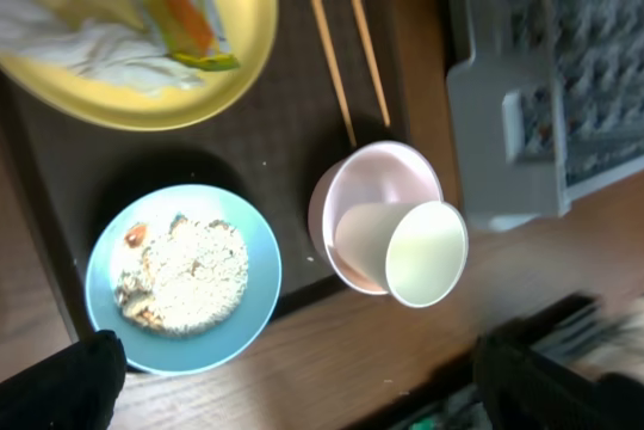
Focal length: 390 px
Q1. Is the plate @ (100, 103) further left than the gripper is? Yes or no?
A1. yes

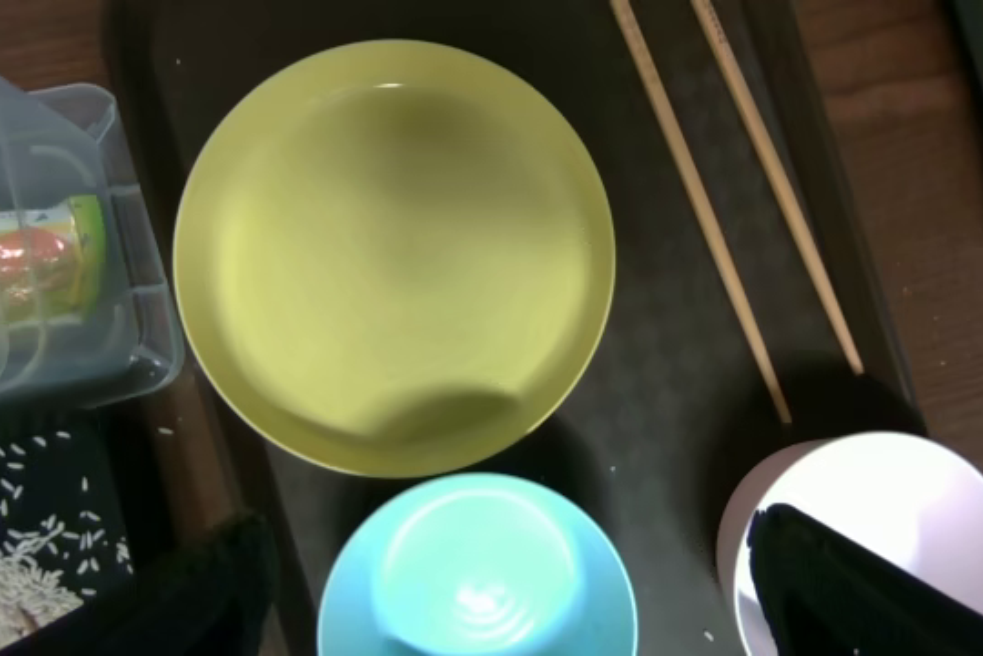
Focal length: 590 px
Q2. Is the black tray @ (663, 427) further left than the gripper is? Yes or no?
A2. no

